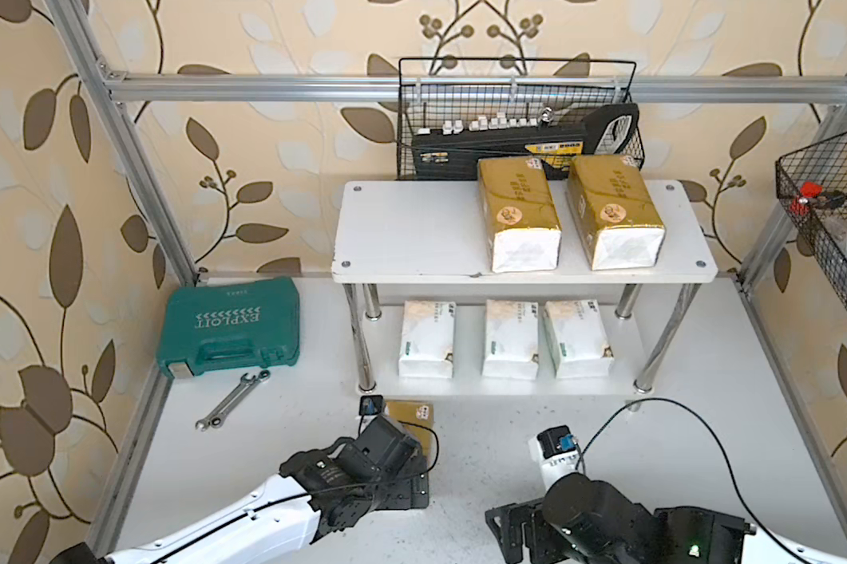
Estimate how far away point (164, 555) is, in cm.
46.3
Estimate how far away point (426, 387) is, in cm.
98.5
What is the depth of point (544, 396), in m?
0.979
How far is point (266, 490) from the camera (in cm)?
55.5
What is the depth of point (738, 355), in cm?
110.5
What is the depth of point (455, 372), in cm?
98.7
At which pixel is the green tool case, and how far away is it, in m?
(252, 324), 1.088 m
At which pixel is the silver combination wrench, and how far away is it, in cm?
(213, 420), 101.2 cm
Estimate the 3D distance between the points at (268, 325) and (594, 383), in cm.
59.0
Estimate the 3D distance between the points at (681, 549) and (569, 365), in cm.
46.9
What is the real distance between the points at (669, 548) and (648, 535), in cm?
2.7
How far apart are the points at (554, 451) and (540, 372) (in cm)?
34.3
